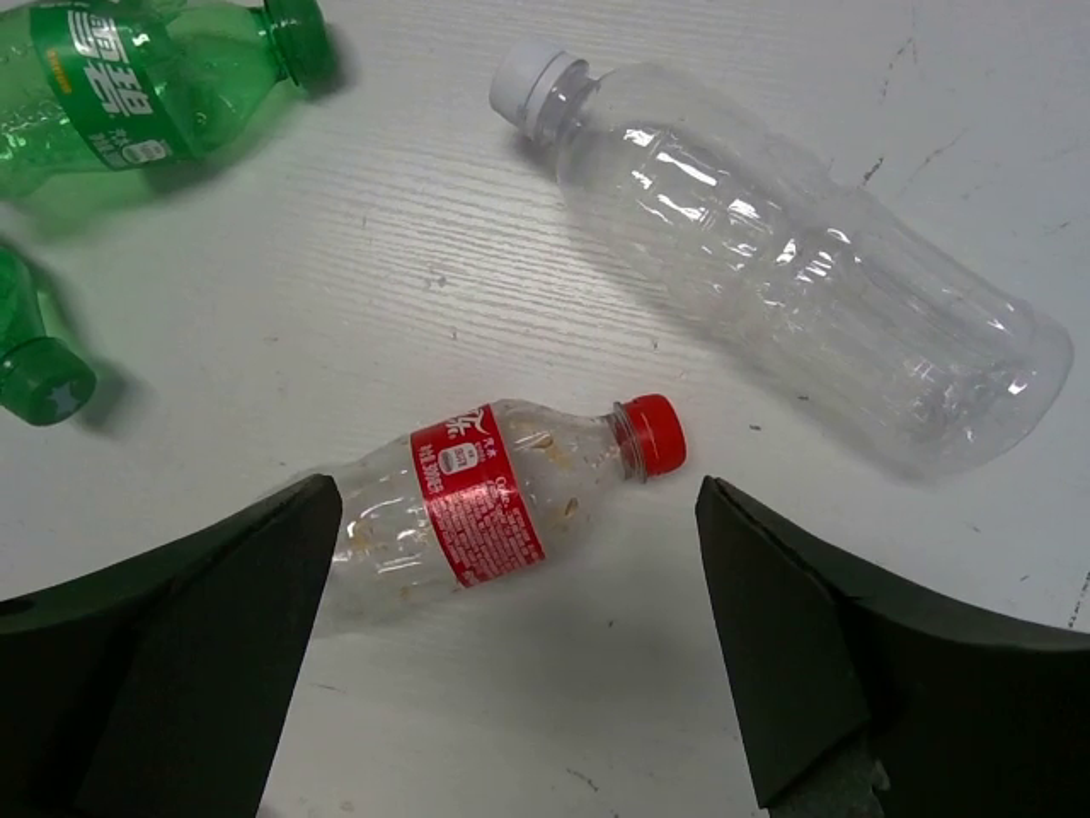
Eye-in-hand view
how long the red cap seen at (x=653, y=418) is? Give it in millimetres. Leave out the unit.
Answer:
28
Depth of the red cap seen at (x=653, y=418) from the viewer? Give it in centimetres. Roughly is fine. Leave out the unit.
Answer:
24
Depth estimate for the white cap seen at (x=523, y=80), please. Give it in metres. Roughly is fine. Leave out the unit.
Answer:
0.23
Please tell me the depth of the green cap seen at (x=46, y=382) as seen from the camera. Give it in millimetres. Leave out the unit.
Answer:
246
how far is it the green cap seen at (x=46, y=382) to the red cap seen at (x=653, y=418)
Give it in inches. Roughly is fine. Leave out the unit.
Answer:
9
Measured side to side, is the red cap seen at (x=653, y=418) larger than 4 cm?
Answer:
nope
